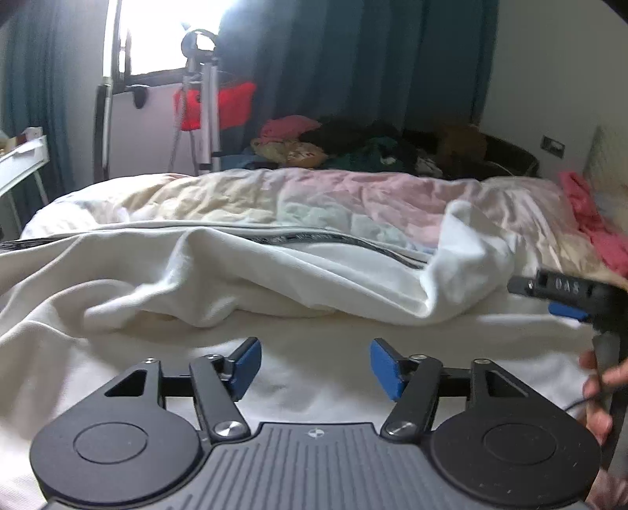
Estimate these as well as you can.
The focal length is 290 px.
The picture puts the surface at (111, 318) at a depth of 22.7cm.
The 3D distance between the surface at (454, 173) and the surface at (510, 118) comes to 73.1cm.
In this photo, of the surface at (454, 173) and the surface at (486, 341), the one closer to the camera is the surface at (486, 341).
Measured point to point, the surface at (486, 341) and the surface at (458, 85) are 187.9cm apart.
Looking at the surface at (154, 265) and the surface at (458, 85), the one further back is the surface at (458, 85).
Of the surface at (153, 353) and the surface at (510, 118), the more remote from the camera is the surface at (510, 118).
